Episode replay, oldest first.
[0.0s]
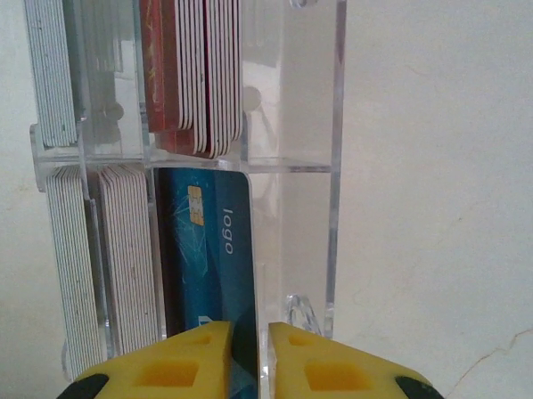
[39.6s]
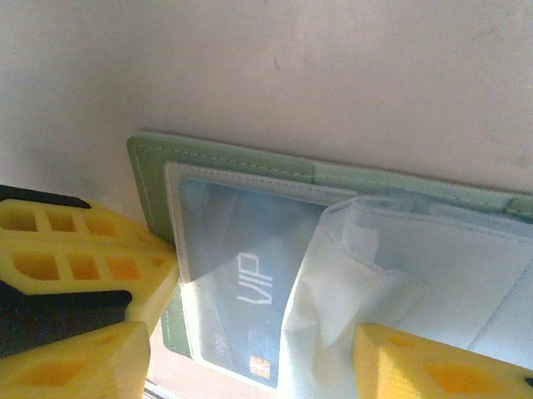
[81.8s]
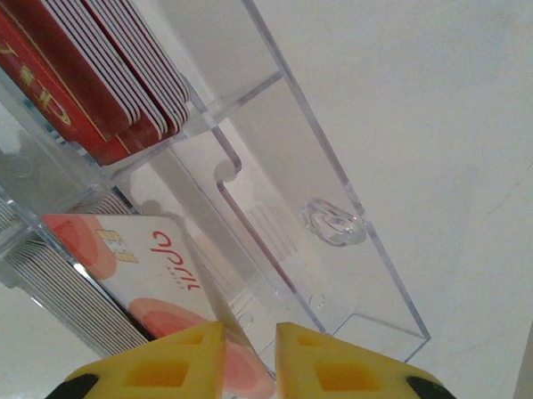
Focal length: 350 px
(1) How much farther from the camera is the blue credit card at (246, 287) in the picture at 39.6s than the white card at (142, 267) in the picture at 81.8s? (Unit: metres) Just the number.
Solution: 0.028
